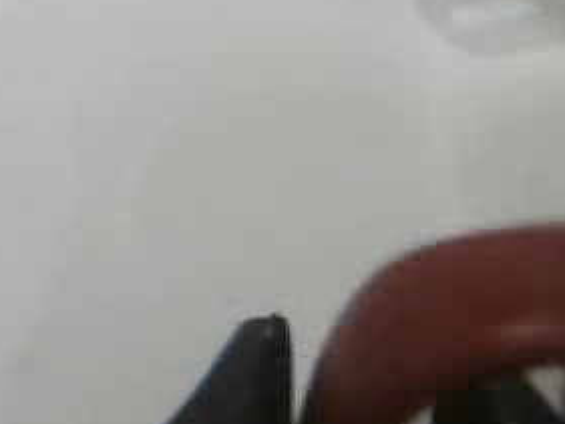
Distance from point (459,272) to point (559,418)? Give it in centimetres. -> The distance is about 2.3 cm.
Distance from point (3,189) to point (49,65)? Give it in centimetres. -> The distance is about 4.9 cm.
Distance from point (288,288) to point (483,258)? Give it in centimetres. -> The distance is about 10.4 cm.
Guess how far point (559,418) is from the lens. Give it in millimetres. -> 93 mm from the camera.
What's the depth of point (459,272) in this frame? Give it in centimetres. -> I'd estimate 8.0 cm.
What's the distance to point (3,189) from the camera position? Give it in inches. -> It's 8.2 in away.
